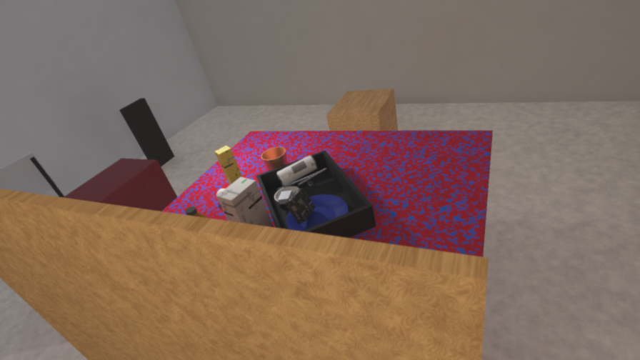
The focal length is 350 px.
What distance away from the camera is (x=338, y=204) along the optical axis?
107.1 centimetres

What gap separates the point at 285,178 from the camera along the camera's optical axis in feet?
3.796

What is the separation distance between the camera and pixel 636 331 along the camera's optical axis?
1.440 metres

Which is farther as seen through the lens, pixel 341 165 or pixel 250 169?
pixel 250 169

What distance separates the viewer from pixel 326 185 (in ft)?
3.919

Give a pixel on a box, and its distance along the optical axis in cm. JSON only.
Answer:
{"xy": [228, 164], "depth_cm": 118.9}

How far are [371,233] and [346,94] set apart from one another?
1907 mm

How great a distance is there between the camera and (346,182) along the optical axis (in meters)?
1.076

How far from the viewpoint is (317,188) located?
1193 mm

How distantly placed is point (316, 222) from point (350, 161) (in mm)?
343

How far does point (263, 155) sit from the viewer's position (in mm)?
1279

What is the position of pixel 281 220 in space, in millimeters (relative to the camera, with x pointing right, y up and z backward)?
(-121, -126, -1090)

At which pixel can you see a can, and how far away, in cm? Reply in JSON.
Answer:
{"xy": [297, 170], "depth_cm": 116.0}

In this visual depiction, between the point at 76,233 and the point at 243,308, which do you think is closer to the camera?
the point at 243,308

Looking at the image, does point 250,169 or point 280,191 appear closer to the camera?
point 280,191

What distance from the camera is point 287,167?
117.2 cm

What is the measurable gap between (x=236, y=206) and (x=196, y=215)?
0.453 ft

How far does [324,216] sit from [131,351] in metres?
0.579

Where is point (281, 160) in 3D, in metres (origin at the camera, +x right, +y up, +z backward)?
(-0.135, 0.070, -1.238)
